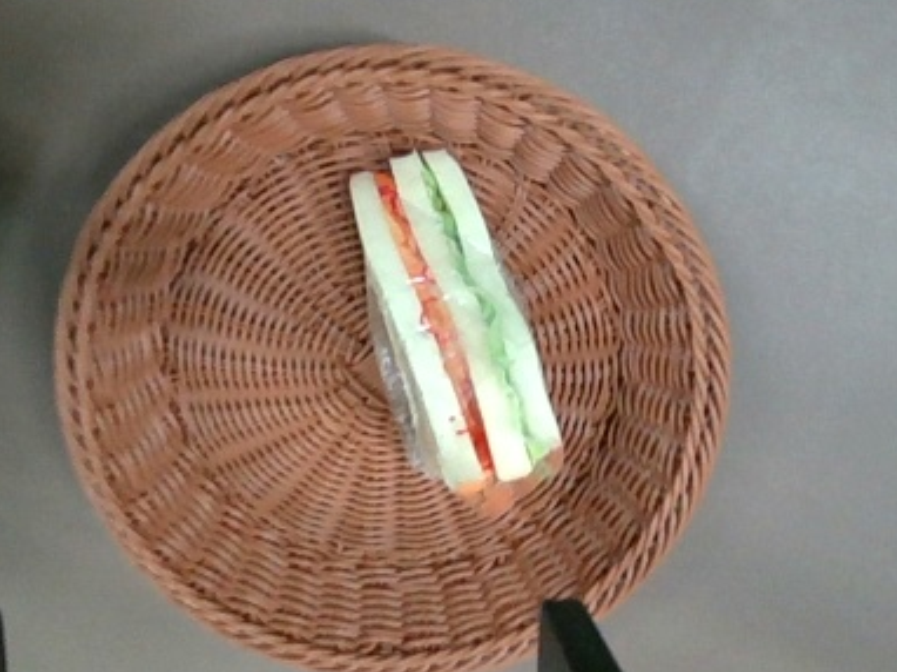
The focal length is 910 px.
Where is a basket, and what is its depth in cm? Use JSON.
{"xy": [228, 442], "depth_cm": 45.7}
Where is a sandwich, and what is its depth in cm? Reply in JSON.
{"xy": [449, 323], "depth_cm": 35.1}
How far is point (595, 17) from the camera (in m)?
0.41
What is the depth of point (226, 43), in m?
0.41
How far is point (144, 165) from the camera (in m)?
0.37
